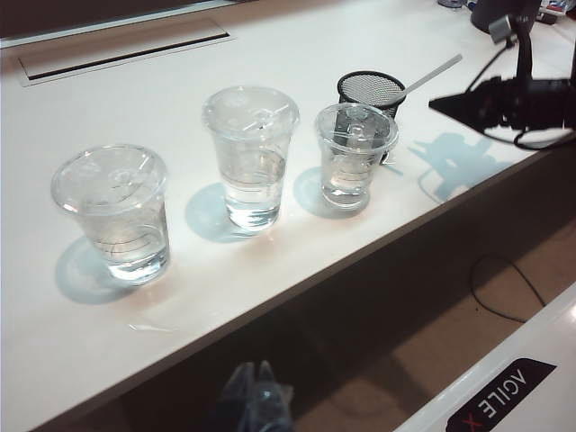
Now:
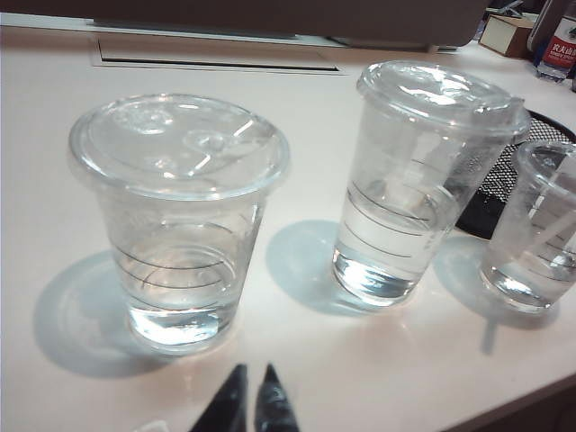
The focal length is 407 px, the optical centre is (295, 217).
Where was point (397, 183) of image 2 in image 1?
[236, 167]
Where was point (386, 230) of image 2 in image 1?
[242, 191]
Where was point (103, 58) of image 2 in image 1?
[29, 77]
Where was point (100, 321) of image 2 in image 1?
[93, 276]
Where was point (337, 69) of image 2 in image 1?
[227, 34]
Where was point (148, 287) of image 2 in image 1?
[114, 254]
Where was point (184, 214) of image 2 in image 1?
[119, 218]
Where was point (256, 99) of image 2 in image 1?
[162, 86]
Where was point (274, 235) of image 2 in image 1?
[189, 200]
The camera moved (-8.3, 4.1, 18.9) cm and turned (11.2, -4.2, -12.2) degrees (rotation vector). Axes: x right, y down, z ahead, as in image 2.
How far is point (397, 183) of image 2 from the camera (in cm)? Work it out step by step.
Match in image 1: (236, 167)
Lens distortion: small
Corrected for the turn = (236, 167) rotated by (-11.2, 4.2, 12.2) degrees = (270, 238)
Shift in x = 270 − 397 = -127 px
Pixels from centre = 270 − 295 = -25 px
Depth = (focal length × move right − pixels from centre × move ahead) / shift = (407 × (-8.3) − (-25) × 18.9) / (-127) = (-3378.1 − (-472.5)) / (-127) = -2905.6 / (-127) = 22.9 cm
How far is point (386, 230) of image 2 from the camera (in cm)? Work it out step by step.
Match in image 1: (242, 191)
Lens distortion: small
Corrected for the turn = (242, 191) rotated by (-11.2, 4.2, 12.2) degrees = (270, 263)
Shift in x = 270 − 386 = -116 px
Pixels from centre = 270 − 295 = -25 px
Depth = (focal length × move right − pixels from centre × move ahead) / shift = (407 × (-8.3) − (-25) × 18.9) / (-116) = (-3378.1 − (-472.5)) / (-116) = -2905.6 / (-116) = 25.0 cm
